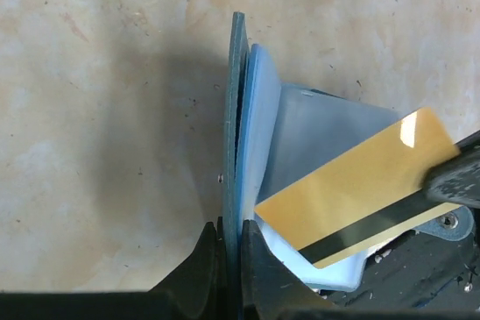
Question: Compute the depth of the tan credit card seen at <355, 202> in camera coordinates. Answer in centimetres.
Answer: 16.6

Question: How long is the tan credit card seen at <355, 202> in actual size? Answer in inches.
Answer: 3.2

